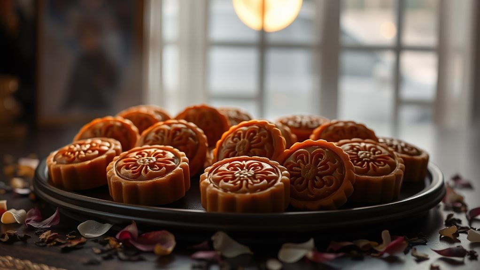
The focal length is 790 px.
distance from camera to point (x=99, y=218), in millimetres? The estimated depth of point (x=99, y=218) from the camera is 596 mm.
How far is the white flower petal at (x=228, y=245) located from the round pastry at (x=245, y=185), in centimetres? Measured in 3D, the distance from the white flower petal at (x=228, y=245) to the round pastry at (x=245, y=185) is 4.8 cm.
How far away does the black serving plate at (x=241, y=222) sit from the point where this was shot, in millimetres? Looking through the camera, the black serving plate at (x=241, y=222) is about 553 mm away.
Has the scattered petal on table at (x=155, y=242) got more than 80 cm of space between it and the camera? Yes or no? No
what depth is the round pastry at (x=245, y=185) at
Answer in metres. The round pastry at (x=245, y=185) has a depth from the camera of 0.575 m.
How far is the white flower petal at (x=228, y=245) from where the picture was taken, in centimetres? The estimated depth of the white flower petal at (x=228, y=245) from the camera is 55.2 cm.
